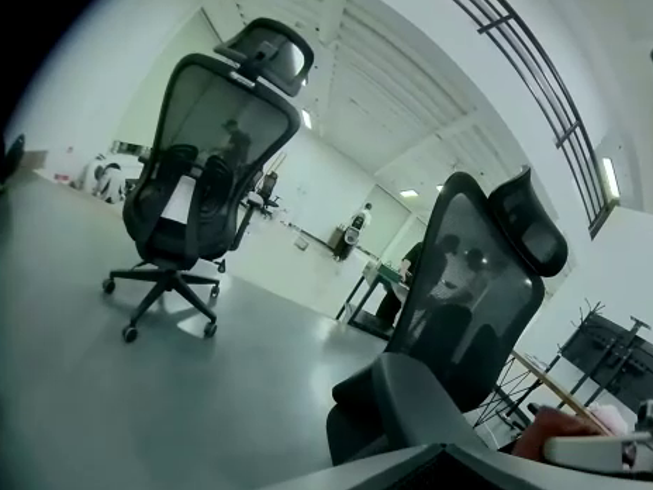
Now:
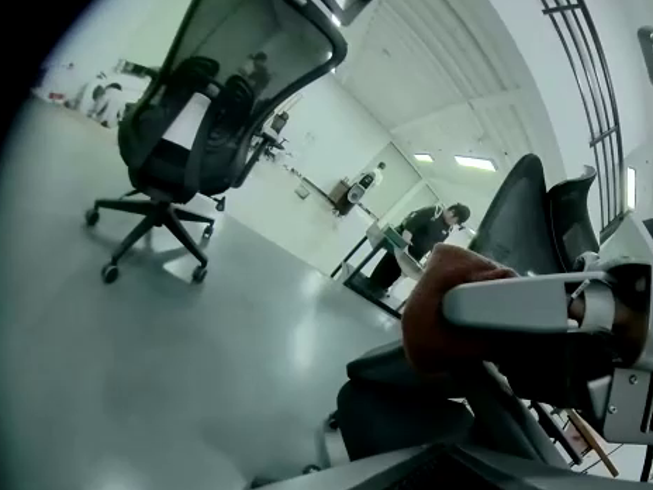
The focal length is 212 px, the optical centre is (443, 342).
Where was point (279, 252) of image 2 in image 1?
[283, 303]
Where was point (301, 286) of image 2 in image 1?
[310, 331]
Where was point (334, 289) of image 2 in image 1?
[339, 329]
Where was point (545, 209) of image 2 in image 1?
[491, 216]
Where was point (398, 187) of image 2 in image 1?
[391, 224]
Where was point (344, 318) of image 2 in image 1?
[350, 356]
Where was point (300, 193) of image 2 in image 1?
[299, 245]
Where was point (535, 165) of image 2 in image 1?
[466, 179]
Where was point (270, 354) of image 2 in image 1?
[281, 395]
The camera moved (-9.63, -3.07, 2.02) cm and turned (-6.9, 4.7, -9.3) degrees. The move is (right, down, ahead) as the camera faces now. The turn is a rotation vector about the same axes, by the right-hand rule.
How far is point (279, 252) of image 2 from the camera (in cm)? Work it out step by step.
In image 1: (283, 303)
Lens distortion: too large to triangulate
Estimated depth ≈ 122.6 cm
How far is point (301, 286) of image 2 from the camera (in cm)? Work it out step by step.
In image 1: (310, 331)
Lens distortion: too large to triangulate
Estimated depth ≈ 122.0 cm
